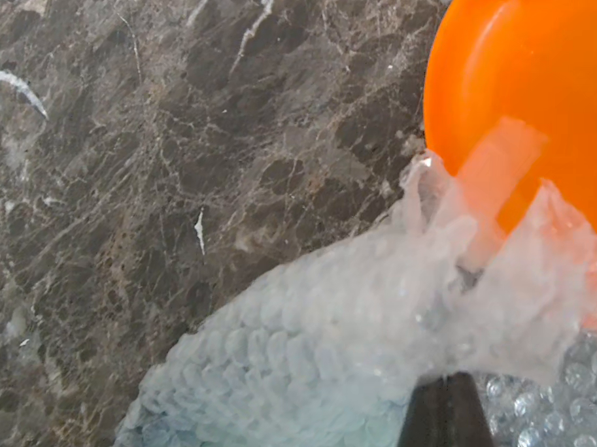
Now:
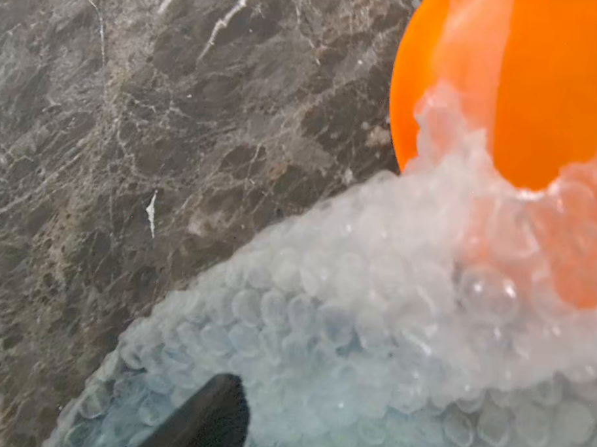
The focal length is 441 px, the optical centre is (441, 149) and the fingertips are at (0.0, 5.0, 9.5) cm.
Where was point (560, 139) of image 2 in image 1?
out of view
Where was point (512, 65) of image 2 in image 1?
[549, 67]
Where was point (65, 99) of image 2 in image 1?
[109, 119]
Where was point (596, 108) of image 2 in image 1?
out of view
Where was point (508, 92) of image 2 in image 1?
[545, 96]
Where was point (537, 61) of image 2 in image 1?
[575, 60]
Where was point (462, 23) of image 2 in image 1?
[495, 25]
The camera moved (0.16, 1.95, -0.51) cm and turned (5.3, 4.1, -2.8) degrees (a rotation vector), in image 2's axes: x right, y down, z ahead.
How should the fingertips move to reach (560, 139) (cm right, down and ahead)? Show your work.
In image 1: out of view, so can't triangulate
Depth ≈ 17.2 cm
Right of the camera = (x - centre x) · depth / focal length = (560 - 441) · 17.2 / 441 = 4.6 cm
Down from the camera = (y - centre y) · depth / focal length = (139 - 149) · 17.2 / 441 = -0.4 cm
Offset = (right, down, depth) - fingertips = (4.6, -0.4, 17.2) - (0.0, 5.0, 9.5) = (4.6, -5.4, 7.7) cm
If I closed now, would that point be between the fingertips? no
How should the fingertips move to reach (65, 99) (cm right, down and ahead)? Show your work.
In image 1: (109, 119)
Lens distortion: small
With the camera's turn undone = (109, 119) rotated by (-5.3, -4.1, 2.8) degrees = (59, 141)
Shift in y = 141 - 99 = 42 px
Pixels from centre = 141 - 149 = -8 px
Depth = (focal length · move down - pixels from centre · move ahead) / shift = (441 · 1.95 - (-8) · (-0.51)) / 42 = (859.95 - 4.08) / 42 = 855.87 / 42 = 20.4 cm
Right of the camera ≈ -17.5 cm
Down from the camera ≈ -2.2 cm
Offset = (right, down, depth) - fingertips = (-17.5, -2.2, 20.4) - (0.0, 5.0, 9.5) = (-17.5, -7.2, 10.9) cm
If I closed now, would that point be between the fingertips? no
